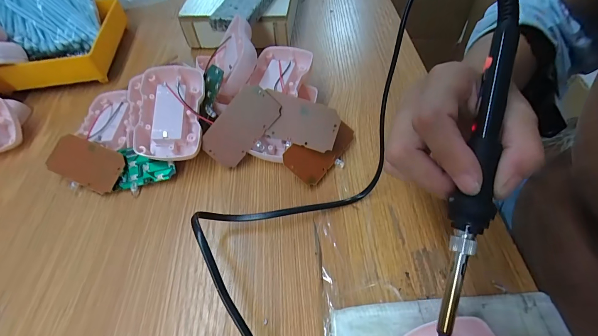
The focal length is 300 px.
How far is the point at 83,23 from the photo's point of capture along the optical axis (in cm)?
36.0

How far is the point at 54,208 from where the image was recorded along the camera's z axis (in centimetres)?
26.0

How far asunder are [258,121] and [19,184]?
0.234 meters

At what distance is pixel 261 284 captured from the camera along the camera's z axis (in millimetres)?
210

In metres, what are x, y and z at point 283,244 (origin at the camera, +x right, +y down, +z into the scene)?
(-0.012, 0.059, 0.227)

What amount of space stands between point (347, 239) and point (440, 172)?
0.088m

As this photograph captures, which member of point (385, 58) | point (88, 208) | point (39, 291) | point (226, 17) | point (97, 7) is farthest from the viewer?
point (97, 7)

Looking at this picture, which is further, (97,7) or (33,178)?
(97,7)

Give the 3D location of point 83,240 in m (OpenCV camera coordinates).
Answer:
(-0.174, 0.058, 0.239)

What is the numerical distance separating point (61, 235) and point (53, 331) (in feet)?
0.252

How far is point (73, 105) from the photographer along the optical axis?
0.340m

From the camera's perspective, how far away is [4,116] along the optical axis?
30.0cm

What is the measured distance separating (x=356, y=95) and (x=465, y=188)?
190 mm

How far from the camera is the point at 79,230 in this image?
24.5cm

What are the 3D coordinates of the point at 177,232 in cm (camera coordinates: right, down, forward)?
(-9.7, 5.2, 23.8)

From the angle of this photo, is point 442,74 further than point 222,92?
No

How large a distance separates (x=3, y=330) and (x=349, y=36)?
432 mm

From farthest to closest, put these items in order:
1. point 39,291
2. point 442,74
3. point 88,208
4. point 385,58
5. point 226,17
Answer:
1. point 385,58
2. point 226,17
3. point 88,208
4. point 39,291
5. point 442,74

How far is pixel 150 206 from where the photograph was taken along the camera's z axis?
254 millimetres

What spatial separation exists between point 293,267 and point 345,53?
265 mm

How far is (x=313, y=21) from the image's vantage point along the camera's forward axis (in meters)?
0.412

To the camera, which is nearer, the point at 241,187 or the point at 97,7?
the point at 241,187

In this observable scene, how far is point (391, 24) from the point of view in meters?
0.398
